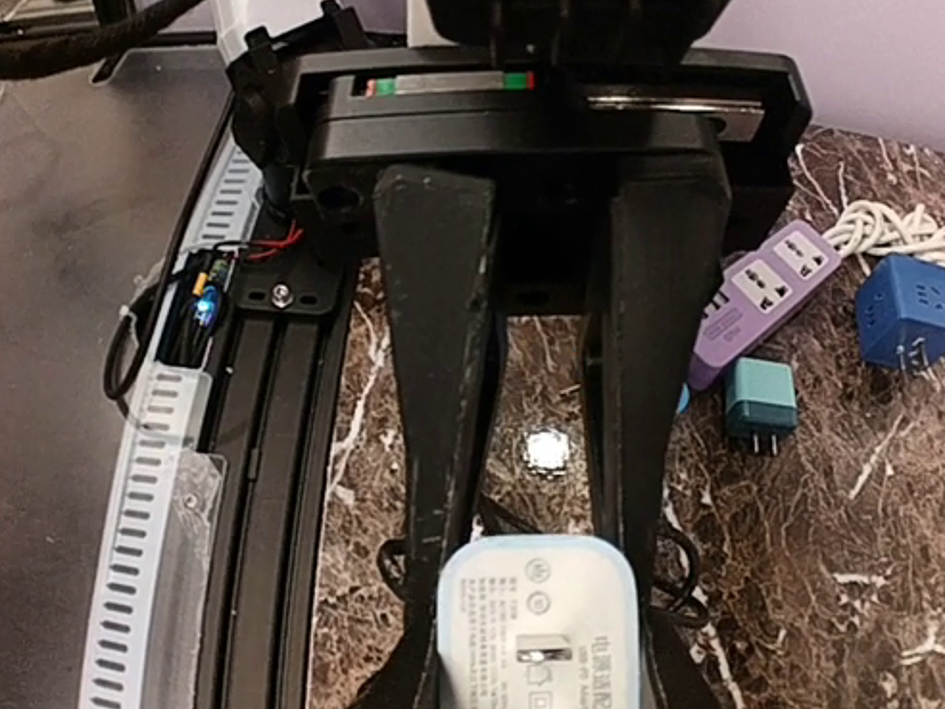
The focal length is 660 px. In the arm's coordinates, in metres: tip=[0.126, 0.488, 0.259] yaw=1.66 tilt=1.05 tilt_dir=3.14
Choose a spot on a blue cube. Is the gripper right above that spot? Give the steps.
Blue cube: at (913, 312)
Where the gripper would land: (541, 642)
Error right in the image ≈ 0.282 m
Error up in the image ≈ 0.211 m
Image right, in the arm's axes = (cos(yaw), sin(yaw)) = (cos(1.66), sin(1.66)) = (-0.089, 0.996)
Image up, in the arm's axes = (-sin(yaw), cos(yaw)) = (-0.996, -0.089)
Move = error right × image right + error up × image up = 0.282 × (-0.089, 0.996) + 0.211 × (-0.996, -0.089) = (-0.235, 0.262) m
Target = tip + move = (0.126, 0.488) + (-0.235, 0.262) = (-0.109, 0.750) m
Length of the move = √((-0.235)² + 0.262²) = 0.352 m
Lined up (within 0.02 m)? 0.352 ≥ 0.02, so no
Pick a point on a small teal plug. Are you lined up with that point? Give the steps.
Small teal plug: at (763, 402)
Where the gripper would land: (541, 642)
Error right in the image ≈ 0.169 m
Error up in the image ≈ 0.157 m
Image right, in the arm's axes = (cos(yaw), sin(yaw)) = (cos(1.66), sin(1.66)) = (-0.089, 0.996)
Image up, in the arm's axes = (-sin(yaw), cos(yaw)) = (-0.996, -0.089)
Move = error right × image right + error up × image up = 0.169 × (-0.089, 0.996) + 0.157 × (-0.996, -0.089) = (-0.171, 0.154) m
Target = tip + move = (0.126, 0.488) + (-0.171, 0.154) = (-0.045, 0.642) m
Length of the move = √((-0.171)² + 0.154²) = 0.230 m
Lined up (within 0.02 m)? 0.230 ≥ 0.02, so no
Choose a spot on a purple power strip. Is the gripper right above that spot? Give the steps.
Purple power strip: at (778, 293)
Where the gripper would land: (541, 642)
Error right in the image ≈ 0.195 m
Error up in the image ≈ 0.238 m
Image right, in the arm's axes = (cos(yaw), sin(yaw)) = (cos(1.66), sin(1.66)) = (-0.089, 0.996)
Image up, in the arm's axes = (-sin(yaw), cos(yaw)) = (-0.996, -0.089)
Move = error right × image right + error up × image up = 0.195 × (-0.089, 0.996) + 0.238 × (-0.996, -0.089) = (-0.254, 0.173) m
Target = tip + move = (0.126, 0.488) + (-0.254, 0.173) = (-0.128, 0.661) m
Length of the move = √((-0.254)² + 0.173²) = 0.307 m
Lined up (within 0.02 m)? 0.307 ≥ 0.02, so no
